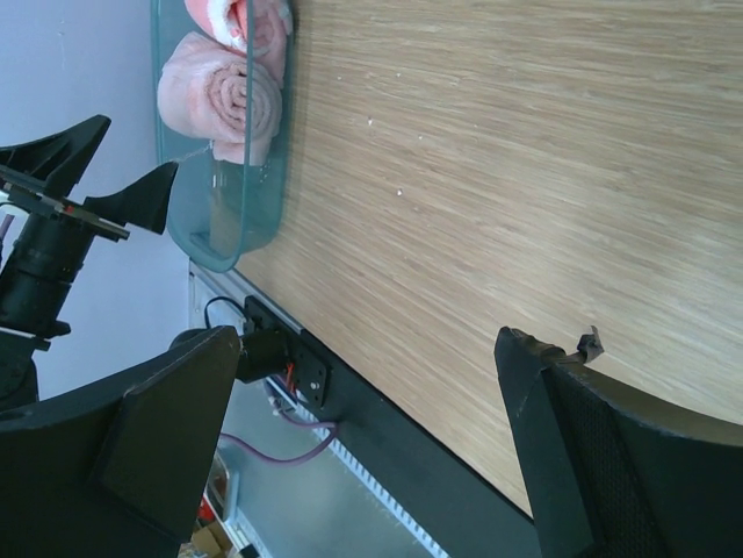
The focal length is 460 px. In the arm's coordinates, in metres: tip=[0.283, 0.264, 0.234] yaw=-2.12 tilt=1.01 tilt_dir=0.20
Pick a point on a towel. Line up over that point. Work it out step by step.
Towel: pixel (202, 87)
Going straight down, the gripper lands at: (616, 262)
Gap right in the image ≈ -0.370 m
Gap up in the image ≈ 0.144 m
Image right, in the arm's axes = (cos(yaw), sin(yaw)) = (cos(-2.12), sin(-2.12)) = (-0.522, -0.853)
Image up, in the arm's axes = (-sin(yaw), cos(yaw)) = (0.853, -0.522)
Move = gap right · image right + gap up · image up = -0.370 · (-0.522, -0.853) + 0.144 · (0.853, -0.522) = (0.316, 0.240) m
Goal = tip + move = (0.283, 0.264) + (0.316, 0.240) = (0.599, 0.504) m
Length of the move = √(0.316² + 0.240²) = 0.397 m
Lined up already (within 0.02 m)? 0.397 ≥ 0.02, so no
